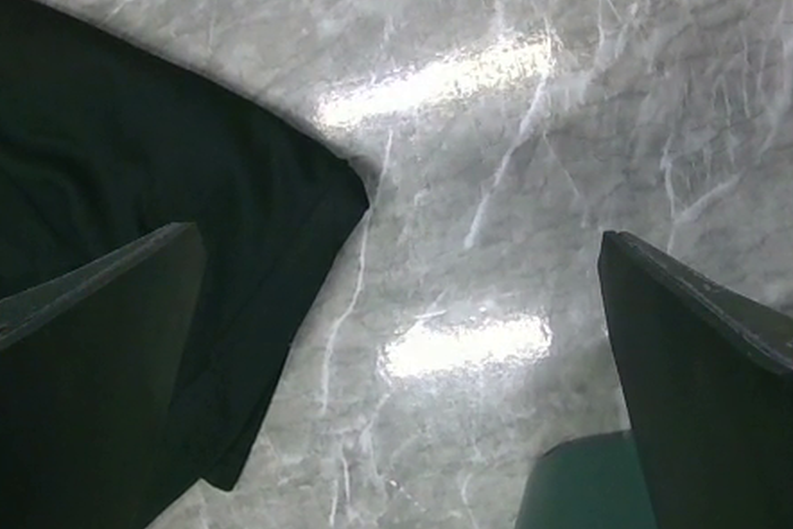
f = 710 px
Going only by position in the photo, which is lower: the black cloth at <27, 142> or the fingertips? The fingertips are lower in the photo.
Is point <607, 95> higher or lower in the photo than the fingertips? Point <607, 95> is higher in the photo.
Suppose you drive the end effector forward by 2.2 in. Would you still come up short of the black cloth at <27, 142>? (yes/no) Yes.
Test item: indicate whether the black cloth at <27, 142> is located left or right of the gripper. Should be left.
